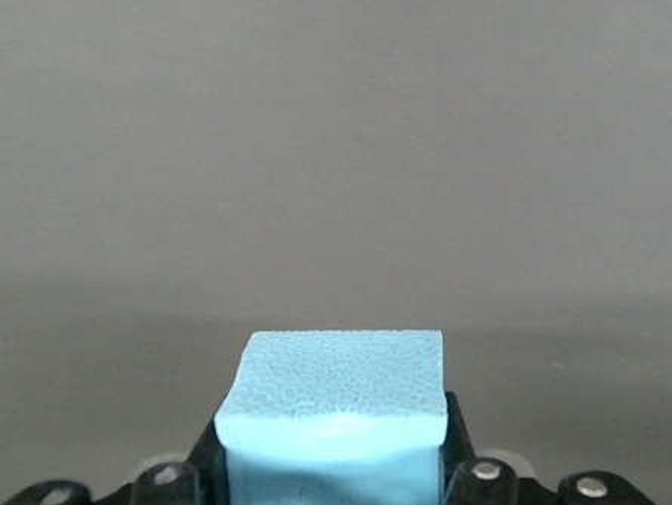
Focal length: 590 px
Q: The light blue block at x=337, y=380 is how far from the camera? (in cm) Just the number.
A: 15.2
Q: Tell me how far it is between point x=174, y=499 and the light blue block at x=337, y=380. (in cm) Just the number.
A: 5.1
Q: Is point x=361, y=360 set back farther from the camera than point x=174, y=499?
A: yes
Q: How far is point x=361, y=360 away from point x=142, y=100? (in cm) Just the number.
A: 25.1
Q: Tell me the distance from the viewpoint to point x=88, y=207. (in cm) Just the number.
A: 36.2
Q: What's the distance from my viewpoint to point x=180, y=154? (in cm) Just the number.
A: 35.1
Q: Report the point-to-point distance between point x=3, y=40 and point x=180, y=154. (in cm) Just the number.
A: 12.2
